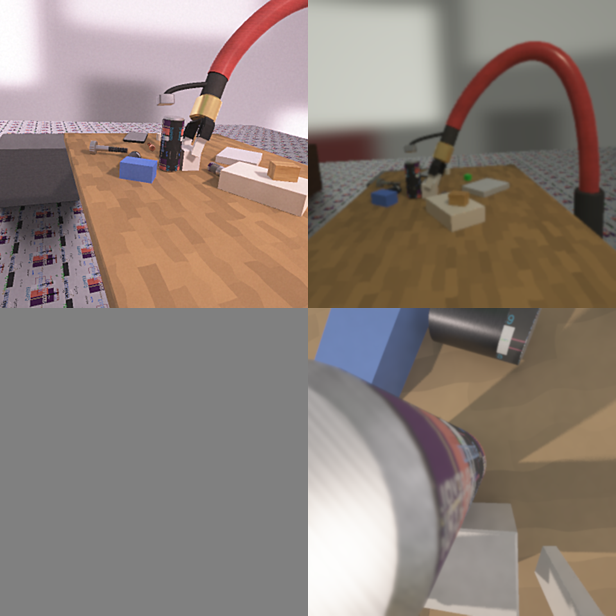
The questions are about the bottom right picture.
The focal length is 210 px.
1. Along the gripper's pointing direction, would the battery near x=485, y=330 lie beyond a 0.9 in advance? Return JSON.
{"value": true}
